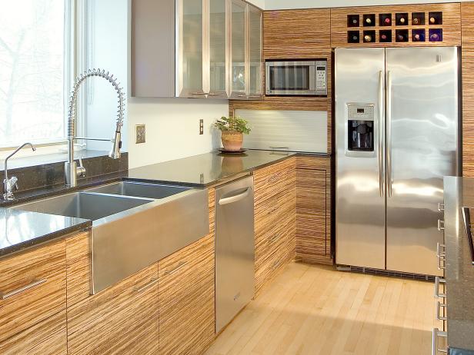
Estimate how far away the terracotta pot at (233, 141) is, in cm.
418.6
